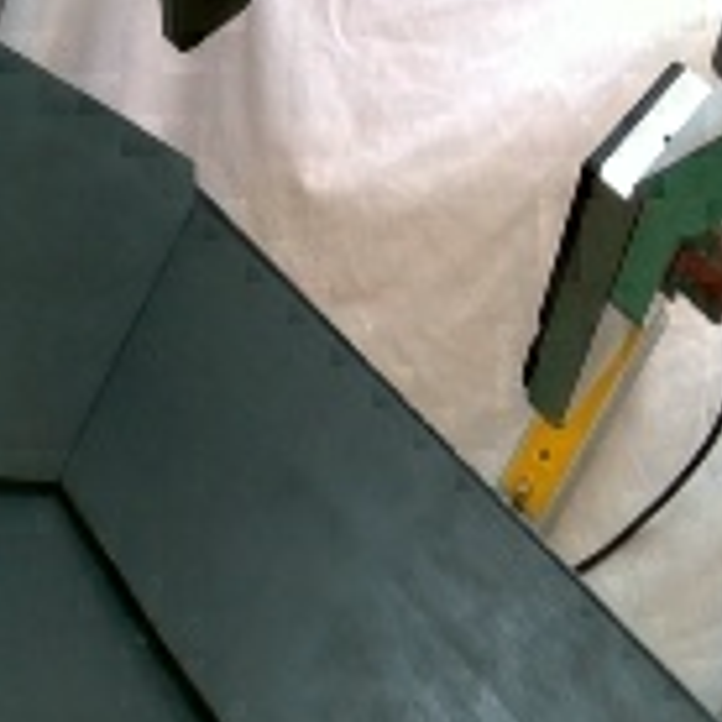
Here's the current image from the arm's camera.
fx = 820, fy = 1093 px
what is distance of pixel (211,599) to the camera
Roughly 473mm.
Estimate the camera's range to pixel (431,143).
Roughly 655mm.
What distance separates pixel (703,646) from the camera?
Roughly 552mm.
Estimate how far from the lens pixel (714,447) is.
Roughly 563mm.
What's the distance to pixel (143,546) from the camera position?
Roughly 488mm.
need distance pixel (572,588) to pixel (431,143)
Roughly 289mm.
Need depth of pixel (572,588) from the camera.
Roughly 497mm.
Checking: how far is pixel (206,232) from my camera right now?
Roughly 628mm.
